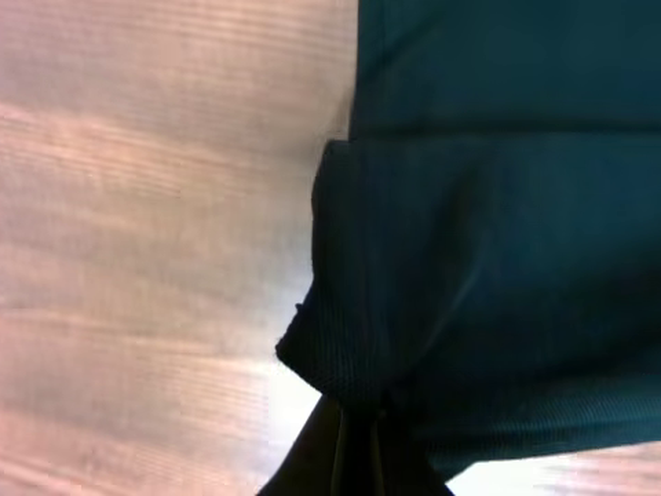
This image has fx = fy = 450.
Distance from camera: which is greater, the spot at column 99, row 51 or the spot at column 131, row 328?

The spot at column 131, row 328, by depth.

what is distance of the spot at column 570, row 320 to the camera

11.4 inches.

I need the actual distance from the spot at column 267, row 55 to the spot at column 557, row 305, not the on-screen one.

It's about 9.9 inches.

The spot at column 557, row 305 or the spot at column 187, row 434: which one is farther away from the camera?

It would be the spot at column 187, row 434.

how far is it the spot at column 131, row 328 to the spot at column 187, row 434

Around 4.3 inches.

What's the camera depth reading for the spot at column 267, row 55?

About 11.5 inches from the camera.

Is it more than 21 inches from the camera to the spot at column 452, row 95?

no

